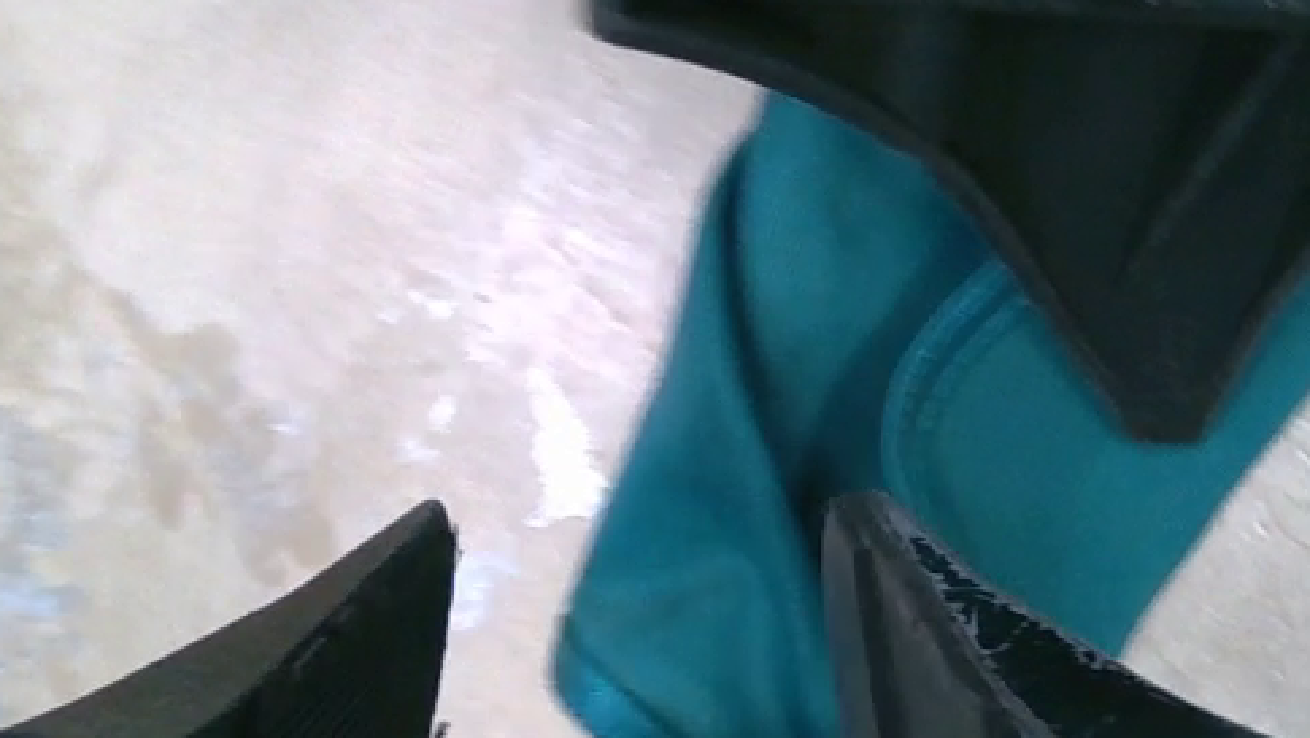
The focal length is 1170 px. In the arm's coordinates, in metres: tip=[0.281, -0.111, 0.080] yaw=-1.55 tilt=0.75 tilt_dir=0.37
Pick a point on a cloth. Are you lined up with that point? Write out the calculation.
Cloth: pixel (871, 374)
Spot straight below the gripper: (757, 439)
Offset right in the image ≈ 0.018 m
Offset up in the image ≈ 0.011 m
Image right, in the arm's axes = (cos(yaw), sin(yaw)) = (cos(-1.55), sin(-1.55)) = (0.021, -1.000)
Image up, in the arm's axes = (-sin(yaw), cos(yaw)) = (1.000, 0.021)
Move = offset right * image right + offset up * image up = 0.018 * (0.021, -1.000) + 0.011 * (1.000, 0.021) = (0.011, -0.018) m
Goal = tip + move = (0.281, -0.111) + (0.011, -0.018) = (0.292, -0.129) m
Distance to move = sqrt(0.011^2 + (-0.018)^2) = 0.021 m
Lined up (within 0.02 m)? 0.021 >= 0.02, so no
